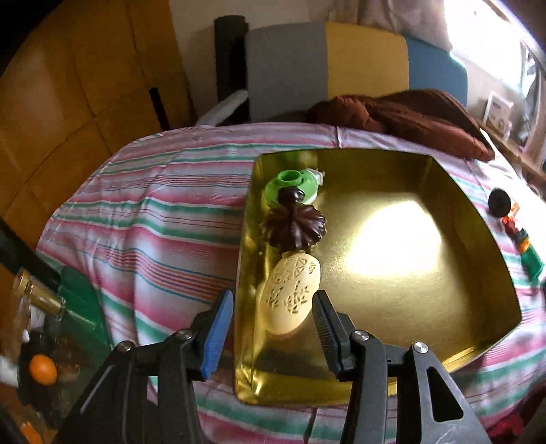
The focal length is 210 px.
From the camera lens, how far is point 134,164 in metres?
0.44

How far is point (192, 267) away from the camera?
0.23 m

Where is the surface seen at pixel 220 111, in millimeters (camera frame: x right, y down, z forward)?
(-185, -464, 650)

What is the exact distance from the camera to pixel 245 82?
2.755 ft

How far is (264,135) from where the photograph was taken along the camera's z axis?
0.41 meters

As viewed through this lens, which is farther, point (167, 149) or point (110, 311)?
point (167, 149)

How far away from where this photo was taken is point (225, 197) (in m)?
0.30

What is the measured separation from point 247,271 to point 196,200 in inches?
7.15

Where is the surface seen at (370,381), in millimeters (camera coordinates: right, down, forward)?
(32, 46, 50)

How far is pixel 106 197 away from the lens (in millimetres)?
366

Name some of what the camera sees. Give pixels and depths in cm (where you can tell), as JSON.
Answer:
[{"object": "dark brown ribbed knob", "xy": [294, 228], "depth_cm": 18.7}, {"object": "shiny gold tray", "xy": [485, 246]}]

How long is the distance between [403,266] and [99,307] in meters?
0.38

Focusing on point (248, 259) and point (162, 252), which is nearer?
point (248, 259)

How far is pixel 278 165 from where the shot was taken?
274mm

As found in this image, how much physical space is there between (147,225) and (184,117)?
1155 mm

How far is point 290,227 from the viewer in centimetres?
18.8

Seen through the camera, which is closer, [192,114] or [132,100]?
[132,100]

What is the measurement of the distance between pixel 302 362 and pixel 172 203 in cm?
29.4
